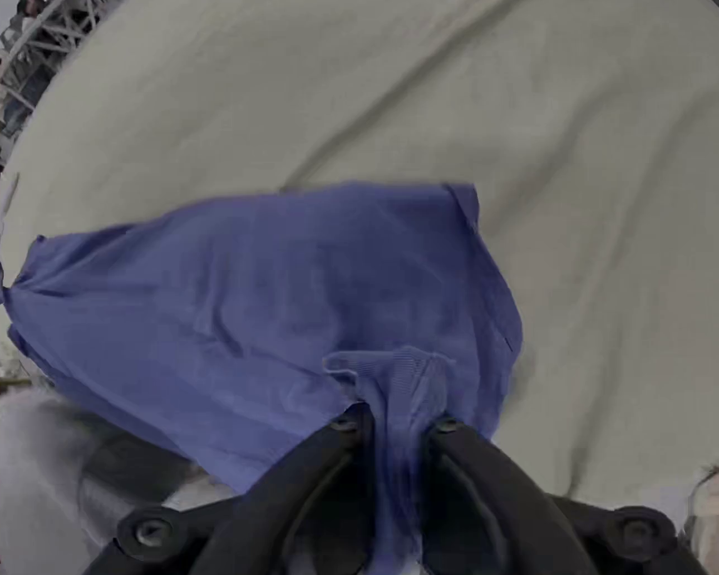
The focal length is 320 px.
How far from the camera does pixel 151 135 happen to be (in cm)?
28.1

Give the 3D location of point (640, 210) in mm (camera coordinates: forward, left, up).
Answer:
(155, -192, 51)

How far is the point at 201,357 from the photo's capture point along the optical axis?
0.14 meters

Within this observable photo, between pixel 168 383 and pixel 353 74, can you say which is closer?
pixel 168 383

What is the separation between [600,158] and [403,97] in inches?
6.14

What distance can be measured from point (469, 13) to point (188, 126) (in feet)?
1.01

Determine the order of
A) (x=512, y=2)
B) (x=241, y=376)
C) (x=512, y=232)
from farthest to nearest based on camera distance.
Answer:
1. (x=512, y=2)
2. (x=512, y=232)
3. (x=241, y=376)

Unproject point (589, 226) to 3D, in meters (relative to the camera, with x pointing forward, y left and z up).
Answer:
(0.163, -0.146, 0.038)

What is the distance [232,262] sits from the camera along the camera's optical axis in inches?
5.52

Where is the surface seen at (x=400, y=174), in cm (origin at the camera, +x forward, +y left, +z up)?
(19.9, -2.7, 7.5)

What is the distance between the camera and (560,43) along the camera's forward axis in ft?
0.64

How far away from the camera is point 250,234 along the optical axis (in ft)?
0.46

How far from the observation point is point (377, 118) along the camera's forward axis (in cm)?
21.4

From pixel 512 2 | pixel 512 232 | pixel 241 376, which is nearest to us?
pixel 241 376

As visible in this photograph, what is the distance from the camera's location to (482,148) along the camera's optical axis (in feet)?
0.62

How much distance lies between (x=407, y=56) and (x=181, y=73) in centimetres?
29.1

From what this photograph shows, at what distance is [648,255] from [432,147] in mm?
169

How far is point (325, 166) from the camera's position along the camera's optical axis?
21.4 cm

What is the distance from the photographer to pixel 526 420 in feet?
0.53

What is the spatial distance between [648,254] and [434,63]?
224mm

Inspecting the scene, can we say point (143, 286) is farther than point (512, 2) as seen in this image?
No

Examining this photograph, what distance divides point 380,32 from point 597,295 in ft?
0.97
